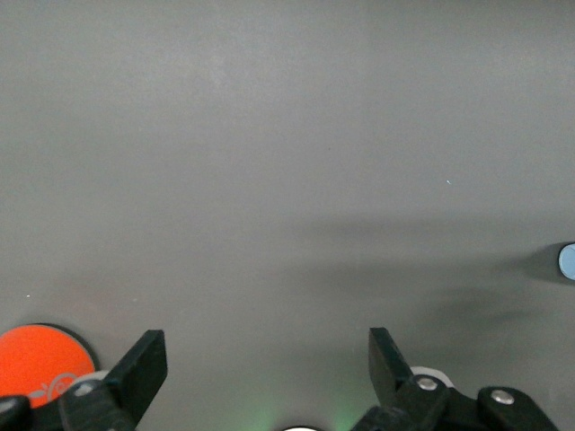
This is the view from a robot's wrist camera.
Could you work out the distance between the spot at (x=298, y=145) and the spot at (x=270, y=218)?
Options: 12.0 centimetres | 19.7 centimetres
12.0 centimetres
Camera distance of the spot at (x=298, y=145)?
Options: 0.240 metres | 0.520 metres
0.520 metres
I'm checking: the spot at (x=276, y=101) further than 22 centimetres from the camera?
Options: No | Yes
Yes
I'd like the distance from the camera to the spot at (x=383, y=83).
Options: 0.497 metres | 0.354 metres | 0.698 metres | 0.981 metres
0.497 metres
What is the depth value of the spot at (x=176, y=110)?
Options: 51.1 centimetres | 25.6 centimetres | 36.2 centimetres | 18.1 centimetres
51.1 centimetres
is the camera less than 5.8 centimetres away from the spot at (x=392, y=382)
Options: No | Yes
No
